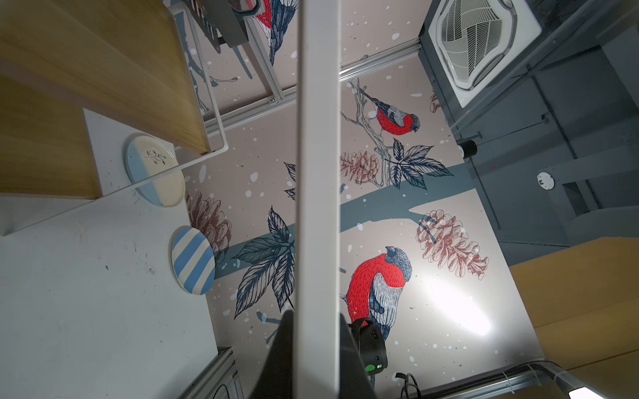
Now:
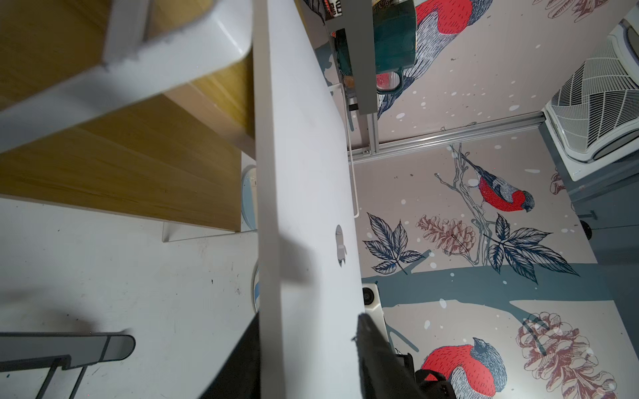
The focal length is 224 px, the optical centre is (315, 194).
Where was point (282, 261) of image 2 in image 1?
moved
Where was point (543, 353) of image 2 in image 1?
[434, 242]
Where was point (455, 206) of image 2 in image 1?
[360, 139]
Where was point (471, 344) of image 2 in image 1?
[385, 252]
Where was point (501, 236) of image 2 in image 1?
[398, 158]
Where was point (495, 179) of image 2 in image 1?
[389, 107]
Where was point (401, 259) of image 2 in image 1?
hidden
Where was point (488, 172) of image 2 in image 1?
[383, 102]
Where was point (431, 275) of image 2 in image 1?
[348, 205]
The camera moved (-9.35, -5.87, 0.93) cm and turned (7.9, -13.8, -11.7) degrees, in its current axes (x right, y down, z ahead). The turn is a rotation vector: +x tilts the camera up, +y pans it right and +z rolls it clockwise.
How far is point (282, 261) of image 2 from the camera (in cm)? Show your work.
Match in image 1: it moved, so can't triangulate
Depth by eye ~ 7.7 cm
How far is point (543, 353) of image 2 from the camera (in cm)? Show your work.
Match in image 1: (434, 242)
Lens distortion: small, but non-square pixels can throw off triangulation
Depth by eye ~ 57.9 cm
